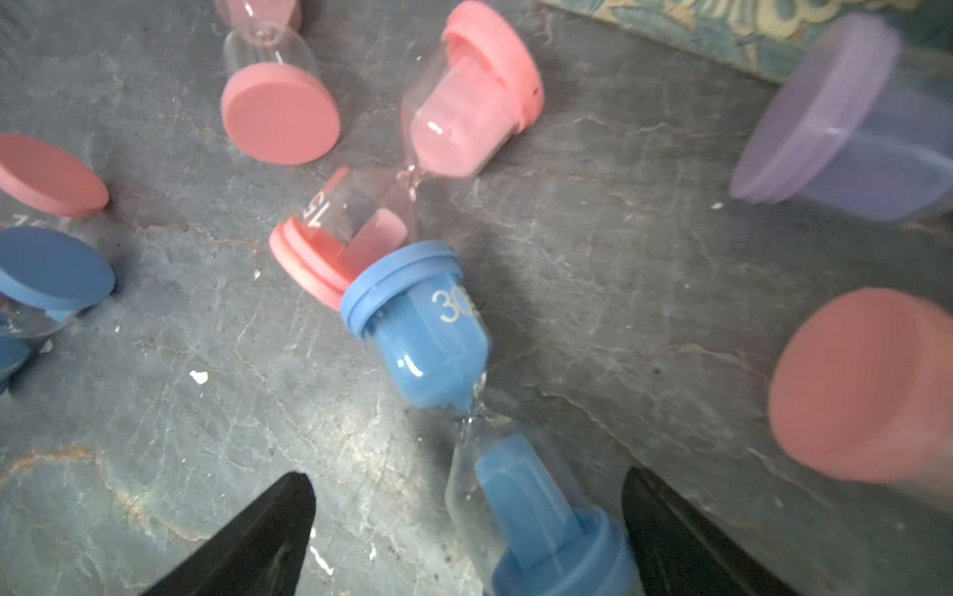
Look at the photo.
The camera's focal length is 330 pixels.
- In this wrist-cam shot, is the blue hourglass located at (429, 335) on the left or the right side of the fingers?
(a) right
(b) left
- (b) left
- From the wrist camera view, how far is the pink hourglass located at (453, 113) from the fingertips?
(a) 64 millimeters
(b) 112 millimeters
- (b) 112 millimeters
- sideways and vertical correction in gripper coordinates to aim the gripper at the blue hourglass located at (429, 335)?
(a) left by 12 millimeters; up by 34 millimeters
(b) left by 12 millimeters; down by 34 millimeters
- (a) left by 12 millimeters; up by 34 millimeters
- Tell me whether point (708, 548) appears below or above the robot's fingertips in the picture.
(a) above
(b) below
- (b) below
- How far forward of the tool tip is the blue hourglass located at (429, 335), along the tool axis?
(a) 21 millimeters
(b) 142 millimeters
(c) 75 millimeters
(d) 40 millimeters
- (a) 21 millimeters
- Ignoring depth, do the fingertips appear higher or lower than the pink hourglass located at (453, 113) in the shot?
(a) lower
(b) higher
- (a) lower
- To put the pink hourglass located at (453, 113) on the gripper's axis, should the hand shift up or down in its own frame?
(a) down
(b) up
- (b) up
